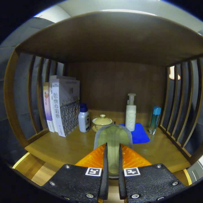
Which object has the greater depth, the wooden countertop at column 65, row 145 or the blue cap at column 83, row 107? -> blue cap
Does the teal cap at column 156, row 110 lie farther from the camera than the saucer at column 94, row 129? True or false? -> False.
What is the true 3D distance from the point at column 171, row 86 to the blue cap at column 83, row 107? Answer in mm. No need to be exact. Number only. -> 403
I'd like the distance from the camera to the point at column 91, row 65. Answer in mm. No need to be exact. Number only. -> 433
Would you say the blue cloth at column 140, row 135 lies more than 600 mm from where the camera is? True or false? -> False.
What distance separates the teal cap at column 156, row 110 from the blue cloth at column 140, row 135? Answer in mm. No need to be exact. Number only. -> 130
